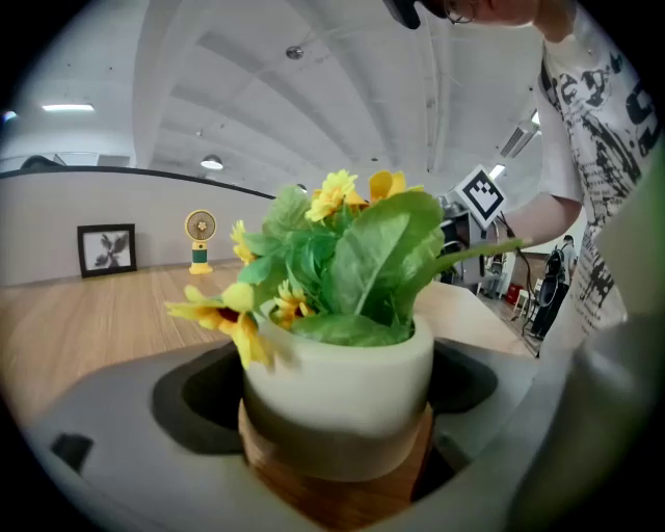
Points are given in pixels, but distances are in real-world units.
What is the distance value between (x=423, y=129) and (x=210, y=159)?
15.445 feet

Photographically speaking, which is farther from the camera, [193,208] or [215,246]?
[215,246]

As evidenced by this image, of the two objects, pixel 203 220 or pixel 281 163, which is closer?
pixel 203 220

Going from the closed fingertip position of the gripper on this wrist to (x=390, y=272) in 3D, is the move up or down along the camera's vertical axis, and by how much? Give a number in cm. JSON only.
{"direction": "up", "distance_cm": 4.9}

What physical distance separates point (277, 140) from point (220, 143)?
5.698 feet

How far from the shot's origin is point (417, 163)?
404.5cm

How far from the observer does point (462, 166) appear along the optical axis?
3.209 meters

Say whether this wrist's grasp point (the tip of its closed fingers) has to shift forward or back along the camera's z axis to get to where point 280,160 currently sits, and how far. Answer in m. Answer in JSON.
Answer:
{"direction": "forward", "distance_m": 4.651}

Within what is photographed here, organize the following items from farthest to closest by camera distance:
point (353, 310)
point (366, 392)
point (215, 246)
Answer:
point (215, 246)
point (353, 310)
point (366, 392)

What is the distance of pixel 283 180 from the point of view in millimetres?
5736

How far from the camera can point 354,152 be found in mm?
4233

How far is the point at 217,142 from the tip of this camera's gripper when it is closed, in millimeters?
5796

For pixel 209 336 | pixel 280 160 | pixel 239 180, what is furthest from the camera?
pixel 239 180

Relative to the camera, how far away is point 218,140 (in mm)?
3150

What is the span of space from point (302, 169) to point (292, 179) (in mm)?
573

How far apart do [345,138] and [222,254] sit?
470.2 cm

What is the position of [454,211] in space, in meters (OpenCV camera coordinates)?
(0.163, -0.071, 0.174)

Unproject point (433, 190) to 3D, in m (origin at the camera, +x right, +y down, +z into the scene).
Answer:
(3.165, -2.314, 4.174)

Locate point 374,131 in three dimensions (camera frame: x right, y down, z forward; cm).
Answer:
(102.5, -330.4, 313.8)

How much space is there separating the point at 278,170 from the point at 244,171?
4.541 feet

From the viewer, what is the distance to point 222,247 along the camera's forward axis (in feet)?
1.487

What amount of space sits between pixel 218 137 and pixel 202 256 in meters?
5.244

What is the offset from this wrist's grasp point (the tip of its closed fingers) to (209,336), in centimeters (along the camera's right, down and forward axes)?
(-14.5, 2.7, 2.8)

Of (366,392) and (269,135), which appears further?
(269,135)

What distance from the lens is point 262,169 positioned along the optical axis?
5.257 m

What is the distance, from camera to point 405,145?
3.387 m

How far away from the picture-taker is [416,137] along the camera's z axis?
2917 mm
